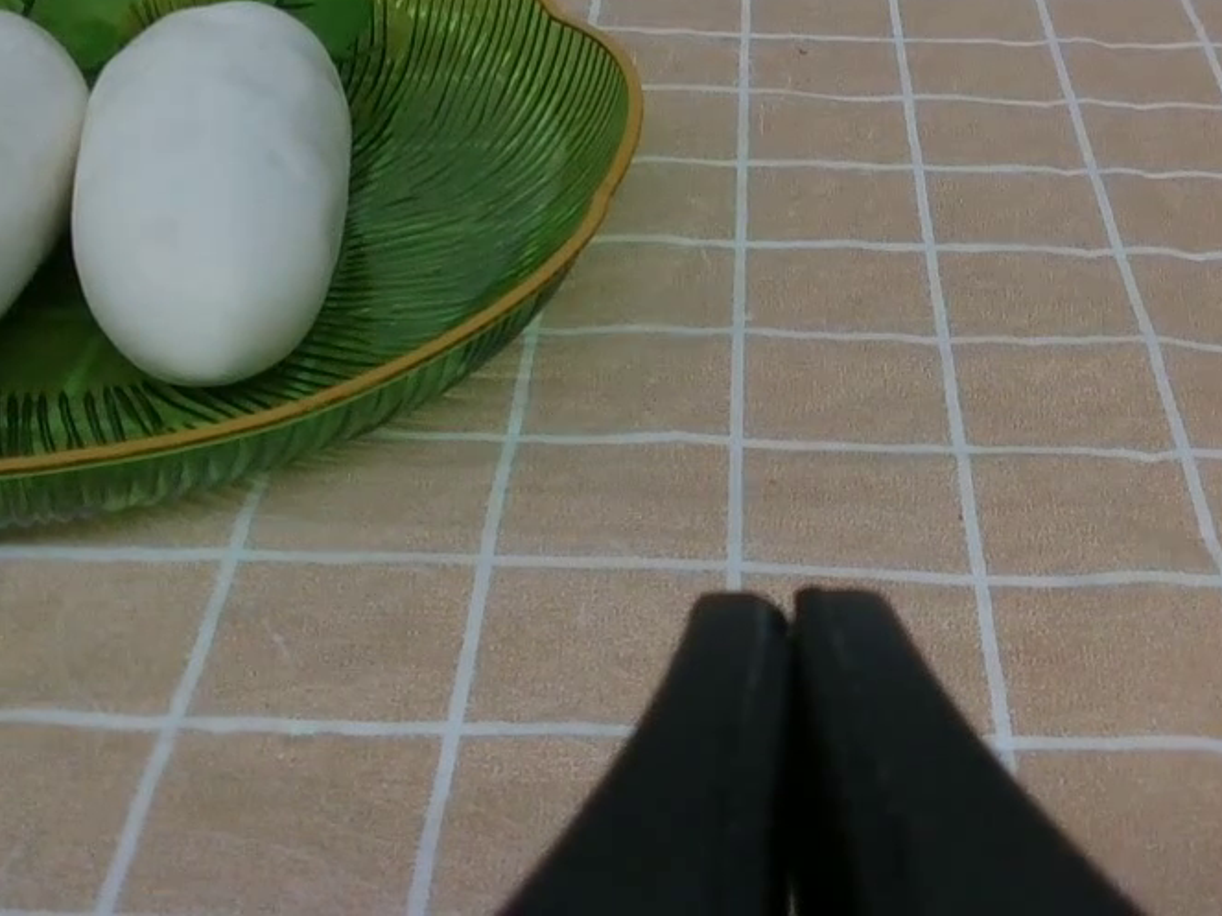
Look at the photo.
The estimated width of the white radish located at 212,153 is 6 cm.
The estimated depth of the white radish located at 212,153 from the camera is 36 cm.
